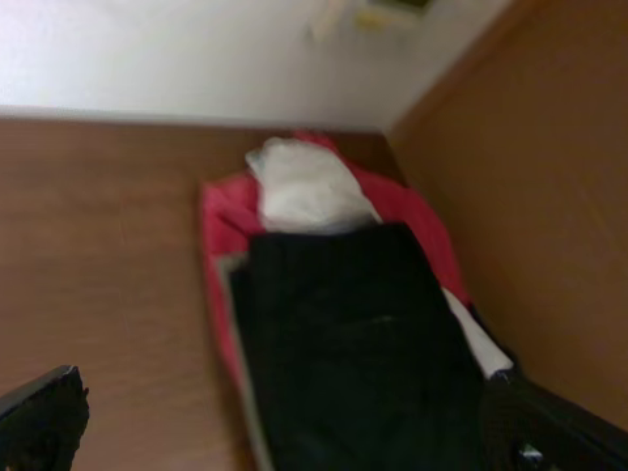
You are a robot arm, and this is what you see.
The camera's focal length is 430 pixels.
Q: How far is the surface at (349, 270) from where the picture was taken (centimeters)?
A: 41.7 cm.
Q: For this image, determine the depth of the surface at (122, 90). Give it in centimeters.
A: 39.6 cm.
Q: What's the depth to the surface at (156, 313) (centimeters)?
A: 35.8 cm.
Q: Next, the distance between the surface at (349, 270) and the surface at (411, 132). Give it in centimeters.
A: 30.4 cm.
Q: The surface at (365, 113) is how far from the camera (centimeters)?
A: 59.8 cm.
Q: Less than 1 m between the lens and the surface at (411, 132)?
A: Yes.
